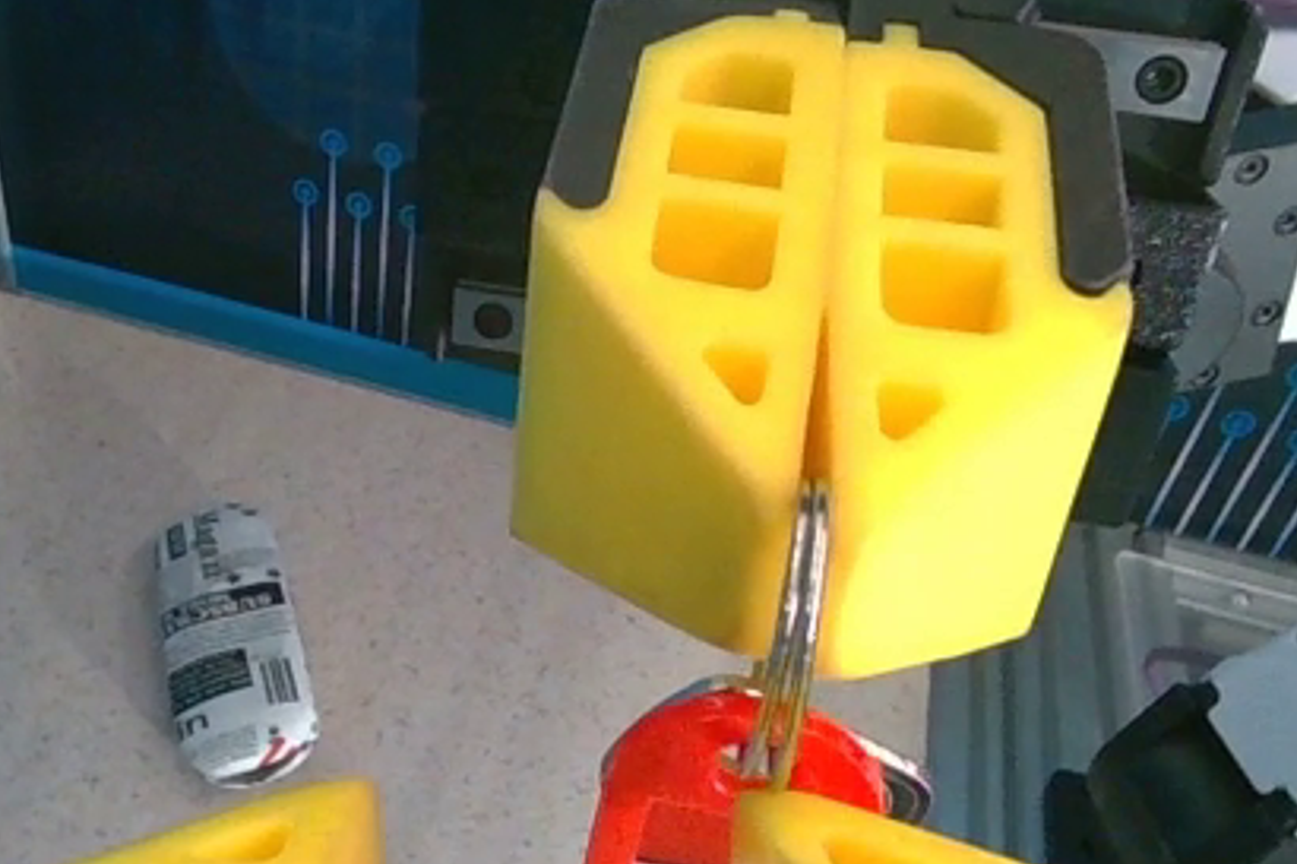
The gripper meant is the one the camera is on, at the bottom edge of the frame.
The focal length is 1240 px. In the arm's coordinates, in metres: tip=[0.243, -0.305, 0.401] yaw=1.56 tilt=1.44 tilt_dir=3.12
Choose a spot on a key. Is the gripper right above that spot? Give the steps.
Key: pixel (789, 672)
Going straight down, the gripper lands: below the picture
Gap right in the picture: about 0.014 m
Gap up in the picture: about 0.003 m
Picture right, in the arm's axes = (cos(yaw), sin(yaw)) = (cos(1.56), sin(1.56)) = (0.011, 1.000)
Picture up, in the arm's axes = (-sin(yaw), cos(yaw)) = (-1.000, 0.011)
Move = gap right * picture right + gap up * picture up = 0.014 * (0.011, 1.000) + 0.003 * (-1.000, 0.011) = (-0.003, 0.014) m
Goal = tip + move = (0.243, -0.305) + (-0.003, 0.014) = (0.240, -0.291) m
Length of the move = sqrt((-0.003)^2 + 0.014^2) = 0.014 m
Lined up (within 0.02 m)? 0.014 < 0.02, so yes
